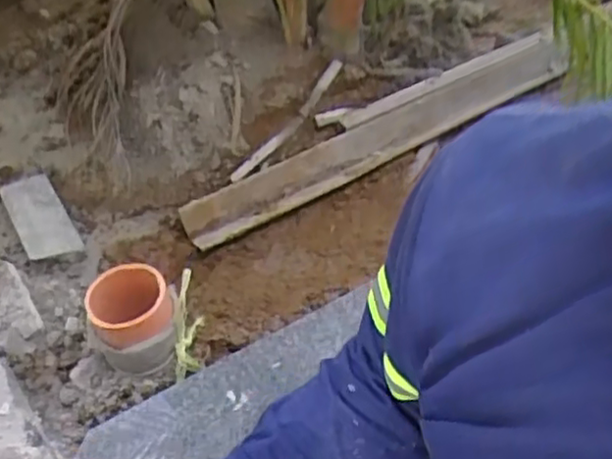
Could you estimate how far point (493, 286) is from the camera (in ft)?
0.893

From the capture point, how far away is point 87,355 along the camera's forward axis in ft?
2.440

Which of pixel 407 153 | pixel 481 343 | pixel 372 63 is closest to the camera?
pixel 481 343

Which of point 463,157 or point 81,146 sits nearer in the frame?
point 463,157

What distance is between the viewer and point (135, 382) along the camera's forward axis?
2.384 ft

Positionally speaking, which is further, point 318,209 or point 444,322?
point 318,209

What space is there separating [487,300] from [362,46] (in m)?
0.935

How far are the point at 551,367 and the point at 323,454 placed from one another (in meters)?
0.264

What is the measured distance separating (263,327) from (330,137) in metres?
0.320

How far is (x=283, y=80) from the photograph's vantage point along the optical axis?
1042mm

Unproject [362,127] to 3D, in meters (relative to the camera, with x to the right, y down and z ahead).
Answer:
(0.082, -0.148, 1.021)

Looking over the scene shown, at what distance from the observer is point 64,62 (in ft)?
3.994

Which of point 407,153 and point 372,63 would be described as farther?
point 372,63

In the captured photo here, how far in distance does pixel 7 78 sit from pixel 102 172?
38.4cm

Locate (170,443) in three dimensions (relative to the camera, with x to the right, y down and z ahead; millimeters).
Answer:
(-120, 189, 611)

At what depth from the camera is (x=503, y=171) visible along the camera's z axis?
0.914 feet

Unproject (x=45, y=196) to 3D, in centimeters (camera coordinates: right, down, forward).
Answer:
(-36.1, -4.6, 95.1)

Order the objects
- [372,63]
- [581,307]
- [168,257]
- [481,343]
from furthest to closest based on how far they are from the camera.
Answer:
[372,63] → [168,257] → [481,343] → [581,307]

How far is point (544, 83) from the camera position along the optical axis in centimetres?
114.5

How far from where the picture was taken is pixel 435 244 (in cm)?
29.5

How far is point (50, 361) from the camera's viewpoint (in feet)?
2.483

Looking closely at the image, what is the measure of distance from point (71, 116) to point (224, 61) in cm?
28.6

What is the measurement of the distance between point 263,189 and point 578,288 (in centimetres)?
73.0
